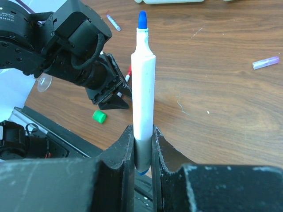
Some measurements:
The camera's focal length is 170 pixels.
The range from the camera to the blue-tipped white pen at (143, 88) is 9 cm.
